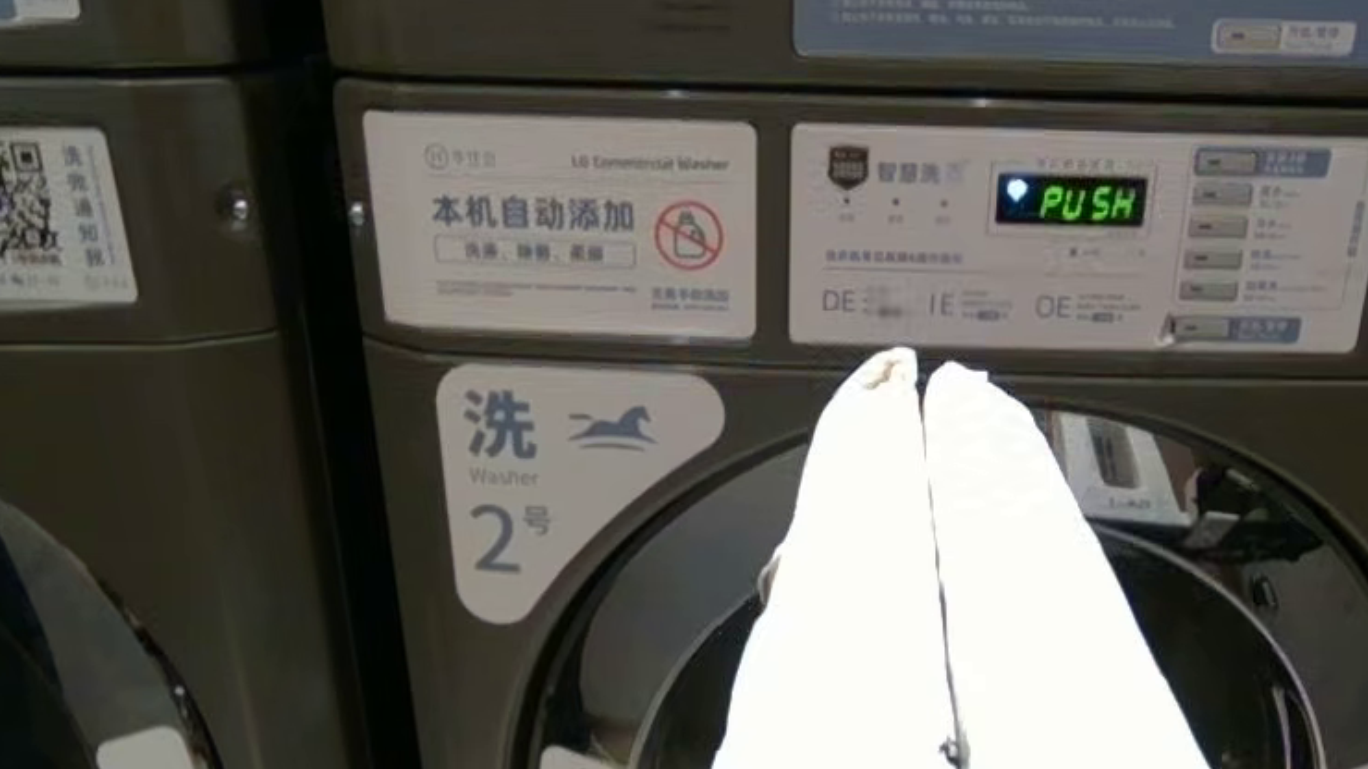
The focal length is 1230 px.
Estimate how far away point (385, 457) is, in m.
0.655
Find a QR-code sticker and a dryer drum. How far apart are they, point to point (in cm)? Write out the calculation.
QR-code sticker: at (15, 185), depth ≈ 59.2 cm
Dryer drum: at (1256, 605), depth ≈ 67.4 cm
Gap in the image plane ≈ 66.9 cm
Depth gap = 67.4 - 59.2 = 8.2 cm
Straight-line distance = √(gap in the image plane² + depth gap²) = √(66.9² + 8.2²) = 67.4 cm
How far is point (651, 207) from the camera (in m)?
0.582
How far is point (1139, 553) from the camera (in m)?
0.661
